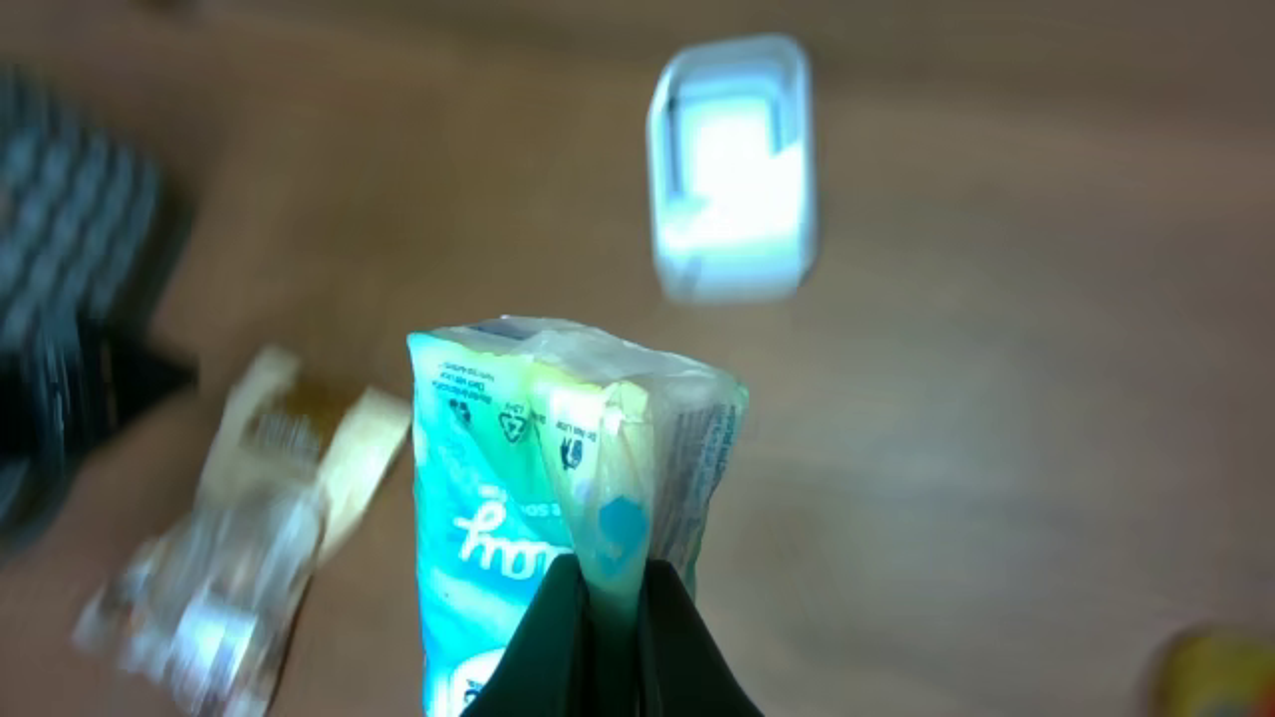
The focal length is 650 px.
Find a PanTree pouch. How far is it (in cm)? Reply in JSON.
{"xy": [578, 425], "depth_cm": 8.4}
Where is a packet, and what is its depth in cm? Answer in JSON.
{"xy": [188, 616], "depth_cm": 42.9}
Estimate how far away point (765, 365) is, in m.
0.41
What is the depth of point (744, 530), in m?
0.39
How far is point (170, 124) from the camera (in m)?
0.63
